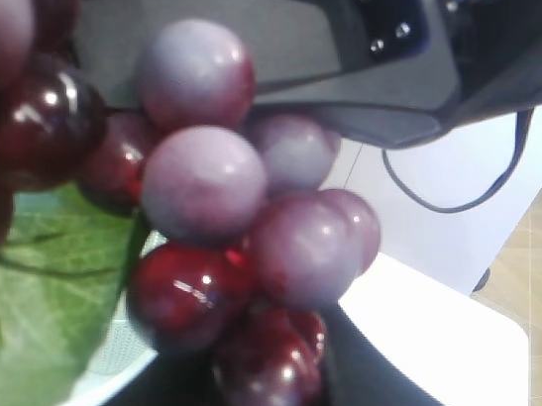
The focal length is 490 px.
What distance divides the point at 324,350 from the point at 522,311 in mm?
2489

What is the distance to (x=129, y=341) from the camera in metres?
0.43

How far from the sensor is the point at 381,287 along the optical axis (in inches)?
26.84

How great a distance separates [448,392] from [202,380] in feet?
1.82

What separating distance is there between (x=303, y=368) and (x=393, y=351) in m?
0.55

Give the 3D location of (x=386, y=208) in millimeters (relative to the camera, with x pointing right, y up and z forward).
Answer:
(308, -14, 1311)

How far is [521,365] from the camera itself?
2.064ft

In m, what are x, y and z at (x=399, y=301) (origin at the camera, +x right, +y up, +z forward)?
(0.172, -0.132, 0.668)

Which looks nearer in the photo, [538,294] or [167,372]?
[167,372]

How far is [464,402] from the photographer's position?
55.5cm

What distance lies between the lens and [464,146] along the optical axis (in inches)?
44.32

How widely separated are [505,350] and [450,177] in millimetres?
605

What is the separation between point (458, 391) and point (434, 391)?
1.22 inches

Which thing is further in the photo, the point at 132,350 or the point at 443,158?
the point at 443,158

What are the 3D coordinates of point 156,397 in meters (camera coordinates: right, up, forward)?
(-0.016, -0.028, 0.071)

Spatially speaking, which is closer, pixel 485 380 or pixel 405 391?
pixel 405 391

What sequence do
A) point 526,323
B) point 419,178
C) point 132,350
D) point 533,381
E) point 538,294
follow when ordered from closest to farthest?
point 132,350 → point 419,178 → point 533,381 → point 526,323 → point 538,294

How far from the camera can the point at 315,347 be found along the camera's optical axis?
0.282 ft

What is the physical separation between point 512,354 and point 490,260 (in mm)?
680

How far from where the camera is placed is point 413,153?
1.18 m

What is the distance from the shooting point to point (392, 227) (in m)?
1.34

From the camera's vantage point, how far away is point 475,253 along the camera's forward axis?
1.28 m

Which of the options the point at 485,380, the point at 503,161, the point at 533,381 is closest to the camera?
the point at 485,380
